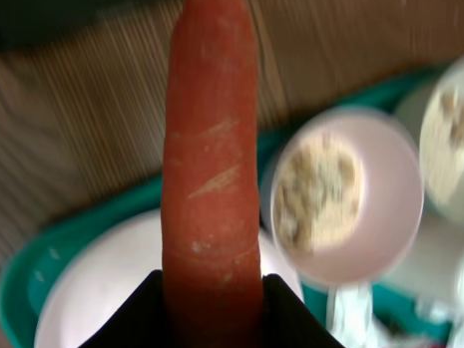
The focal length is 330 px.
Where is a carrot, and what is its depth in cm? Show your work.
Position in the image: (213, 289)
Edges: (162, 172), (255, 170)
Span in the image = sqrt((255 - 162)**2 + (172 - 170)**2) = 93 px
True span ~ 2.3 cm
Depth = focal length * true span / span in the image = 330 * 2.3 / 93 = 8.2 cm
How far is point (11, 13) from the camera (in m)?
0.187
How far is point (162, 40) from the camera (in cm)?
21.8
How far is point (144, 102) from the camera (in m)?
0.220
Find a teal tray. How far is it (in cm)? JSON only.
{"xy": [33, 269], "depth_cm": 21.0}
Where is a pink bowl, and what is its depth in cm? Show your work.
Position in the image: (348, 263)
Edges: (281, 250), (413, 143)
Span in the image = sqrt((413 - 281)**2 + (250 - 143)**2) = 170 px
True span ~ 11.7 cm
Depth = focal length * true span / span in the image = 330 * 11.7 / 170 = 22.7 cm
